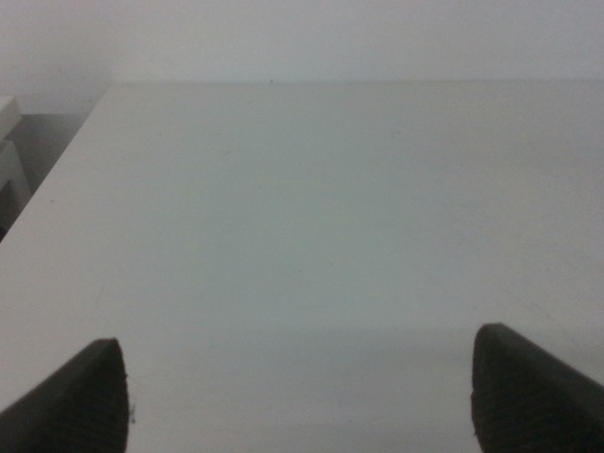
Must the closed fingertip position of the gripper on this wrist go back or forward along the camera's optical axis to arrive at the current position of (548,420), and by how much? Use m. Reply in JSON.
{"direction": "back", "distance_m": 0.029}

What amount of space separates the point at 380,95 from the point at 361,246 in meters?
0.272

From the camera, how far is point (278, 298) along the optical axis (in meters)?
0.335

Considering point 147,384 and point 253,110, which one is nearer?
point 147,384

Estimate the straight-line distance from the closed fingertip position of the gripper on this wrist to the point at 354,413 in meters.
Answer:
0.162

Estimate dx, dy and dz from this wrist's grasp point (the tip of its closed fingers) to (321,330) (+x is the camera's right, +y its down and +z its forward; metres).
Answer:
(0.009, 0.028, 0.194)

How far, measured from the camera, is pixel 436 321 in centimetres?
31.7

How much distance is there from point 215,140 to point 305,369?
0.282 metres

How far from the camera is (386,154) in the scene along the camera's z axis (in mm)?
484

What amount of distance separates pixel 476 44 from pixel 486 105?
7.0 cm

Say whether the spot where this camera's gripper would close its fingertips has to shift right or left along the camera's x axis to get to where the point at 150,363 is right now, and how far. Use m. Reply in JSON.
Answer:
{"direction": "left", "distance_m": 0.081}

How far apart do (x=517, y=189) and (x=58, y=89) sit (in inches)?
19.34

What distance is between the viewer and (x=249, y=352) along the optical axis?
0.300 meters

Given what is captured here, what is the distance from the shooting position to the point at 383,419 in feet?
0.868

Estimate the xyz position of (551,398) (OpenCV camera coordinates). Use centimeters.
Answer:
(3.8, 2.6, 8.9)

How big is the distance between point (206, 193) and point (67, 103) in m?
0.302

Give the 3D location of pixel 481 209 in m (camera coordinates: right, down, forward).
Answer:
(0.128, -0.012, 0.410)

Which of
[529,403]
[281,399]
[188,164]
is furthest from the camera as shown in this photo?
[188,164]

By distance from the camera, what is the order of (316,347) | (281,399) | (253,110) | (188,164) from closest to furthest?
(281,399) < (316,347) < (188,164) < (253,110)

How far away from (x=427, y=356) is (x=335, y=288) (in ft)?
0.232

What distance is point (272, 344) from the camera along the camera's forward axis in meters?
0.305

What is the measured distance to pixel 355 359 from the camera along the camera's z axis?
0.295 meters

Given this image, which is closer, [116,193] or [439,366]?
[439,366]

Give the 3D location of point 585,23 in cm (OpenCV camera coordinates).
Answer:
(28.4, -20.4, 57.9)

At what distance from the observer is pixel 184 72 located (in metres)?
0.615

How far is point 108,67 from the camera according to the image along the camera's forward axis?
61.4 cm

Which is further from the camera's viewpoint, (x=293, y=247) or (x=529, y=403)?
(x=293, y=247)
